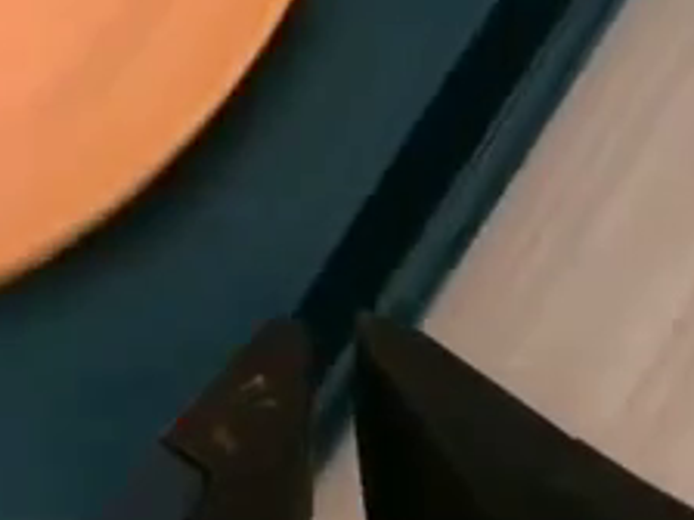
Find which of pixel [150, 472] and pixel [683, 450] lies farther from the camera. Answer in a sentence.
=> Pixel [683, 450] is more distant.
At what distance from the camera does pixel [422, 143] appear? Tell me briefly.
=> Roughly 231mm.
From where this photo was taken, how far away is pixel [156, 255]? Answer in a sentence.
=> Its depth is about 228mm.
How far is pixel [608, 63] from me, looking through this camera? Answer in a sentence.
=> I'd estimate 241mm.
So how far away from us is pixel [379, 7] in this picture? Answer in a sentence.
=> It's roughly 236mm from the lens.
